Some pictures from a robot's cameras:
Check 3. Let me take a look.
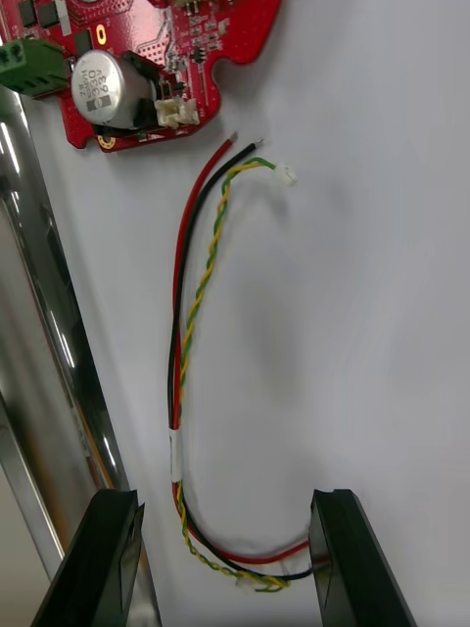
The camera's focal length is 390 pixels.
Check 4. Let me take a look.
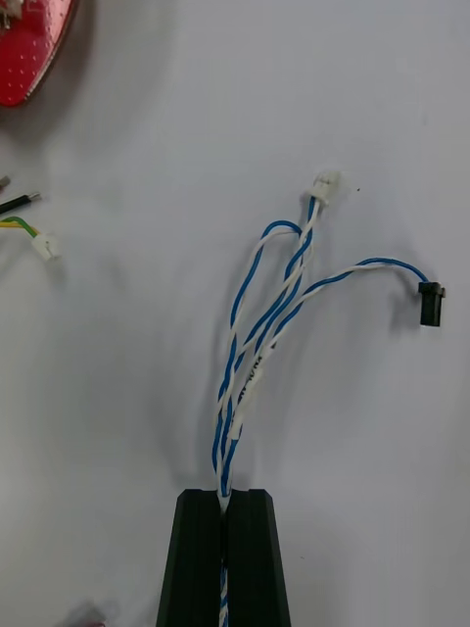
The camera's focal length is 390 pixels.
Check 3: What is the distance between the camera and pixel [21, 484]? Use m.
0.127 m

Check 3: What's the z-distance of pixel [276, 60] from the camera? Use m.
0.103 m

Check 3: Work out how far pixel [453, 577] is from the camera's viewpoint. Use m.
0.140 m

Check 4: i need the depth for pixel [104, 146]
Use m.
0.090 m

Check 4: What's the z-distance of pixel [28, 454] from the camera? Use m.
0.107 m

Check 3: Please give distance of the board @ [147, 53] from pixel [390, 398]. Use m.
0.123 m

